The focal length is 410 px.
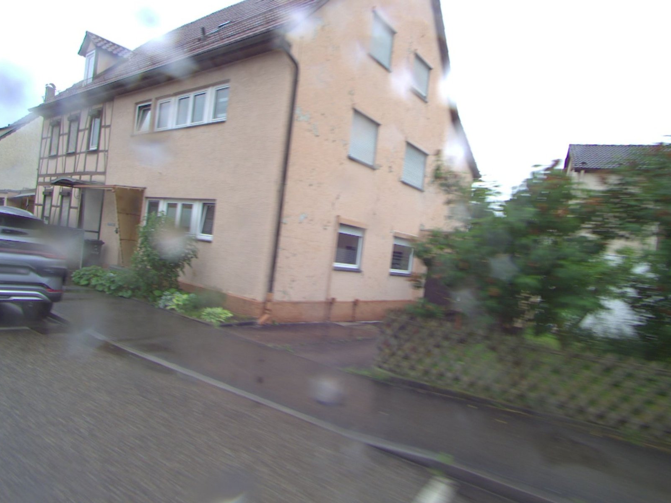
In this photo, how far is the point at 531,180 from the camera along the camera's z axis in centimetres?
579

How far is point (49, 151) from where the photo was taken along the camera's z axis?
680 inches

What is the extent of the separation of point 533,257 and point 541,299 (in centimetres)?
89

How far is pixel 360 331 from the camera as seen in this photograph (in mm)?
9908

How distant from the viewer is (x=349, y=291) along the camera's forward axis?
434 inches

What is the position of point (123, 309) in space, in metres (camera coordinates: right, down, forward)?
(-4.21, 1.11, 8.19)

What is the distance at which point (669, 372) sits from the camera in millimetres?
5060

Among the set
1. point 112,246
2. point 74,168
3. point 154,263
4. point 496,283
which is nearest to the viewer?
point 496,283

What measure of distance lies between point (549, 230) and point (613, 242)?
1065mm

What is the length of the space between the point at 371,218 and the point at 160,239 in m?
5.46

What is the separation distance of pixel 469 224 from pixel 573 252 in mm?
1489

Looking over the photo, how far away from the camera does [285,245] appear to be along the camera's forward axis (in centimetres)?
901

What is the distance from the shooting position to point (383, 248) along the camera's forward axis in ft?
39.8

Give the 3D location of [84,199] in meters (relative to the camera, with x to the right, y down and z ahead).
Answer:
(-8.04, -1.60, 13.24)

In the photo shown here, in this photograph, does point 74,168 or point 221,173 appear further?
point 74,168

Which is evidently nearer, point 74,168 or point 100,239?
point 100,239

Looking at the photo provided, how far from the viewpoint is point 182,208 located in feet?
35.9

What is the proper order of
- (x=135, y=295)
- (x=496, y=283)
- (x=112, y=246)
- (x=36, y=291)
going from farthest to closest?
(x=112, y=246), (x=135, y=295), (x=36, y=291), (x=496, y=283)

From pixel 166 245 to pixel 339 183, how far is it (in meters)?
4.27

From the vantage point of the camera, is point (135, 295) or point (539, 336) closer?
point (539, 336)

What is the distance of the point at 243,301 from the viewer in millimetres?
8861

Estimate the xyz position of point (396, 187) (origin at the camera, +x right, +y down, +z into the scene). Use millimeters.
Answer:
(1814, -1838, 12388)

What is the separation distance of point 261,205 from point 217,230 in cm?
154
